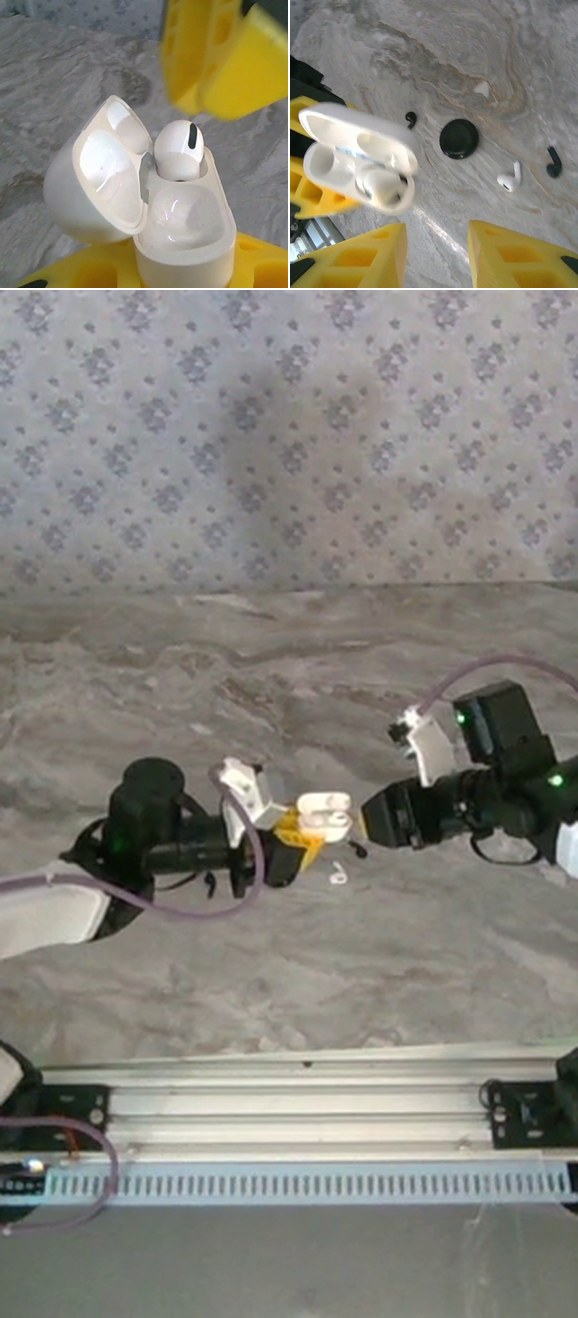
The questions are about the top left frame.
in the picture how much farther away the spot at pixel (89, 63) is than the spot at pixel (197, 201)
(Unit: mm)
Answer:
449
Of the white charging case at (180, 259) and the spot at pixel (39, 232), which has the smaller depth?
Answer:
white charging case at (180, 259)
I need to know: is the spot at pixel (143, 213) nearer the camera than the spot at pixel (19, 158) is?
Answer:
Yep
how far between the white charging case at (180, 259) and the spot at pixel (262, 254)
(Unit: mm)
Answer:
23
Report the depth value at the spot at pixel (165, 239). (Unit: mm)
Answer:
60
